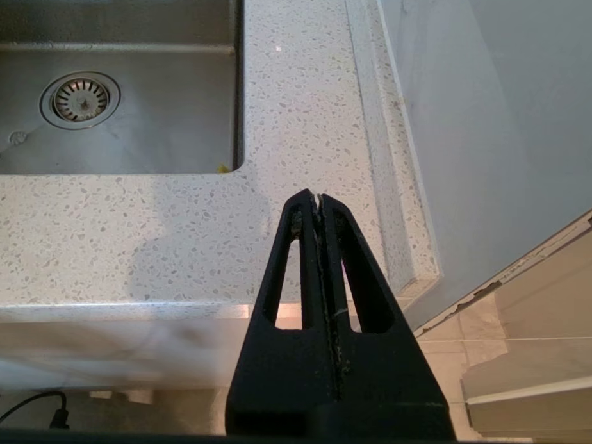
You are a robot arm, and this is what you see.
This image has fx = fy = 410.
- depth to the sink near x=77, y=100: 59 centimeters
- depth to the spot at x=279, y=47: 36 centimeters
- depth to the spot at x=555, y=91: 15 centimeters
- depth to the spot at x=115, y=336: 33 centimeters
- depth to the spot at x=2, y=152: 54 centimeters
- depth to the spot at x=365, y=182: 30 centimeters
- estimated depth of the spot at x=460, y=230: 21 centimeters
